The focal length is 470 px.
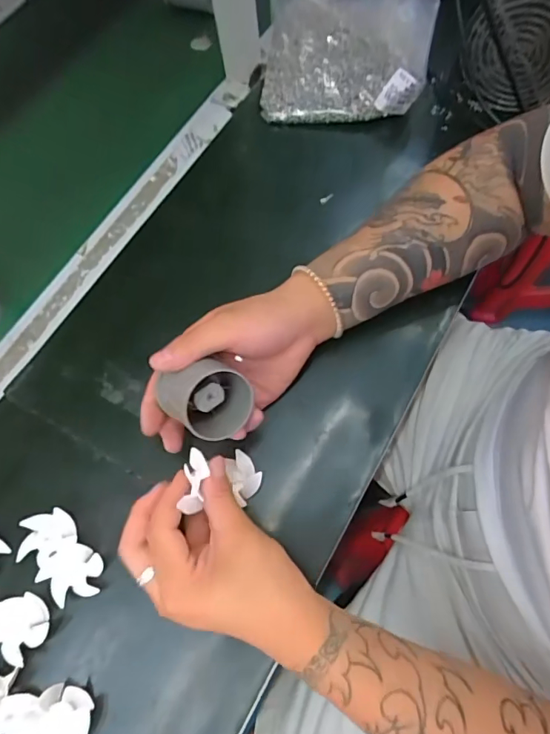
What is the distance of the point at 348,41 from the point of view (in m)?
0.520

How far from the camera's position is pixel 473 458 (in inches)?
17.32

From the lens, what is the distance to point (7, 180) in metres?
0.638

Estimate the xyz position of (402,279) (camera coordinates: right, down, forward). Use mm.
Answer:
(106, -71, 382)

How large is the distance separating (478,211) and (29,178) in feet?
1.868

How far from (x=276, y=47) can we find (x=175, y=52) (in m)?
0.142

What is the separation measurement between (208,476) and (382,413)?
0.531 feet

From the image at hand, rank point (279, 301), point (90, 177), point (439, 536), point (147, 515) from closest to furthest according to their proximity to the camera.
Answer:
point (147, 515) < point (279, 301) < point (439, 536) < point (90, 177)

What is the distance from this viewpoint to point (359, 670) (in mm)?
285

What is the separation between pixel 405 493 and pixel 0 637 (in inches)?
16.53

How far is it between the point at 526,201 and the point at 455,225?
0.209 ft

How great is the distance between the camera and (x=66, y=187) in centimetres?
66.3

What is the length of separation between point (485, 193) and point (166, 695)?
0.457 meters

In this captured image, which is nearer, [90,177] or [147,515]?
[147,515]

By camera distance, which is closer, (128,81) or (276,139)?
(276,139)

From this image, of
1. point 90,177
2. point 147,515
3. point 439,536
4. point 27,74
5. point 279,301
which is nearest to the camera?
point 147,515

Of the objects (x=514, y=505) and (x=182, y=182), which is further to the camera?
(x=182, y=182)

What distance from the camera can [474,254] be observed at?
1.261 feet

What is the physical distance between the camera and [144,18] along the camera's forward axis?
0.616 meters

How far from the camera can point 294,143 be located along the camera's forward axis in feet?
1.676

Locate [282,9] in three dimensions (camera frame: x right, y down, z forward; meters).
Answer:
(0.011, -0.401, 0.547)

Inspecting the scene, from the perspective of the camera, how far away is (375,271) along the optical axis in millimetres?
373

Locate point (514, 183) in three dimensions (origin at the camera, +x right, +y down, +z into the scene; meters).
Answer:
(0.192, -0.146, 0.370)
